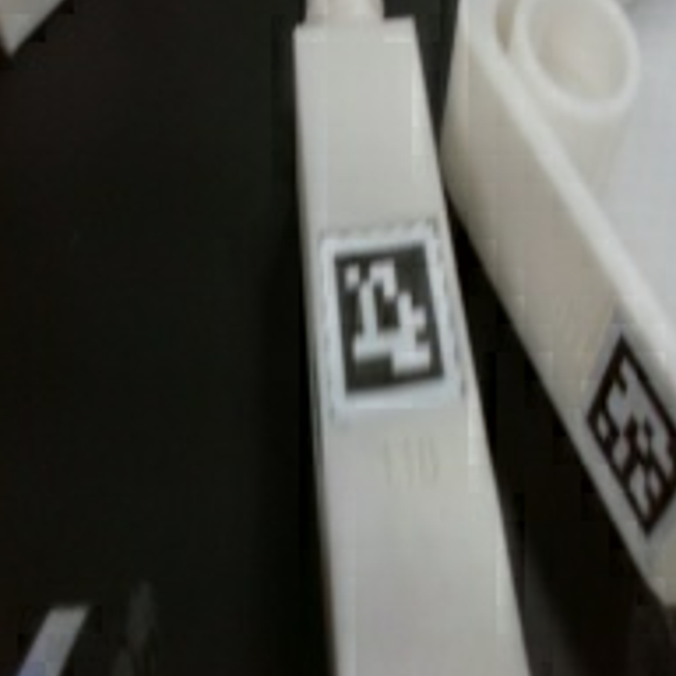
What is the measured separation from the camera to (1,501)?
0.409 feet

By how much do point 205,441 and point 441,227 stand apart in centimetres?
6.1

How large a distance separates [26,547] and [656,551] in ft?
0.44

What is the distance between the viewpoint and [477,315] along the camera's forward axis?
0.14 meters

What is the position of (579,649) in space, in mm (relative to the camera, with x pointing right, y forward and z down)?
(51, 116, 37)

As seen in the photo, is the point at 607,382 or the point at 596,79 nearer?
the point at 607,382

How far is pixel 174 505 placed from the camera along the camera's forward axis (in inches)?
4.93

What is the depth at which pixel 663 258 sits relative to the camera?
0.496 ft

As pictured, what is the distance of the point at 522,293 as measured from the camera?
13.8cm

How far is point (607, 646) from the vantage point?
11.6 centimetres

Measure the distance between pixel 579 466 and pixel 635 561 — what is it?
1.6 centimetres

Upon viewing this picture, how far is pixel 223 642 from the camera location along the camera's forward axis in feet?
0.38

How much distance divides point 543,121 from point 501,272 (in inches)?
1.00

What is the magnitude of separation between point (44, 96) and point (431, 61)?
0.12 meters

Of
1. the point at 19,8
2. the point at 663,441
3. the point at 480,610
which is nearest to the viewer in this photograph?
the point at 480,610

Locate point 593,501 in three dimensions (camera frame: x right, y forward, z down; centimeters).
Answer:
(6.0, 12.8, 2.1)

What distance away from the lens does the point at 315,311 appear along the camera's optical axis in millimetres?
109

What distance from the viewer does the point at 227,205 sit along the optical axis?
155 mm

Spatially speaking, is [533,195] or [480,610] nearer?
[480,610]

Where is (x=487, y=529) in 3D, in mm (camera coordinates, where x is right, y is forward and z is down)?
(25, 93, 18)

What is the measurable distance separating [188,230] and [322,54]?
4.6 centimetres

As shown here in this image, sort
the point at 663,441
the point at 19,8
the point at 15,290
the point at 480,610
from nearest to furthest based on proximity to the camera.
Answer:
1. the point at 480,610
2. the point at 663,441
3. the point at 15,290
4. the point at 19,8

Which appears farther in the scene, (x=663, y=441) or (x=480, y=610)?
(x=663, y=441)
